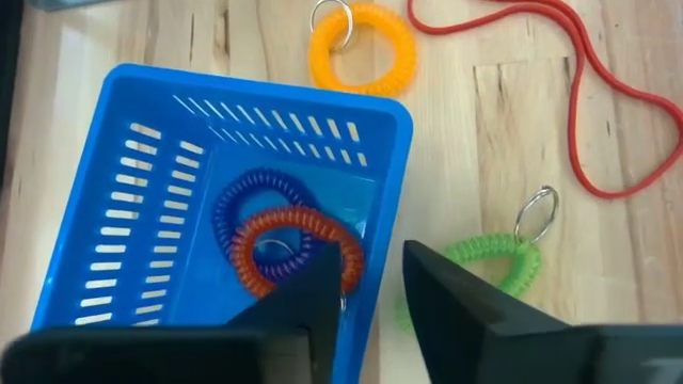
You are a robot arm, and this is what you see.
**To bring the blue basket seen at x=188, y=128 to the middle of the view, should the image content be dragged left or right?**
Right.

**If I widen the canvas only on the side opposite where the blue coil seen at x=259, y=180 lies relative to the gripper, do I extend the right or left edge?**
Right.

